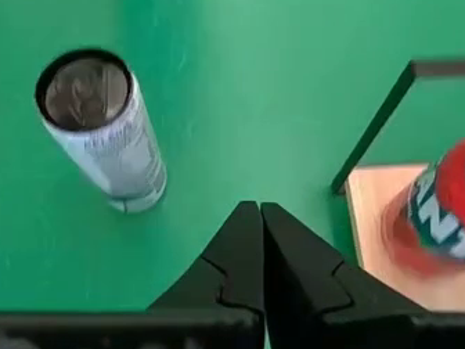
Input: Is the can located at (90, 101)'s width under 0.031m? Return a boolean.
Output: false
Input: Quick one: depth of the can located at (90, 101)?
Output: About 24.4cm from the camera.
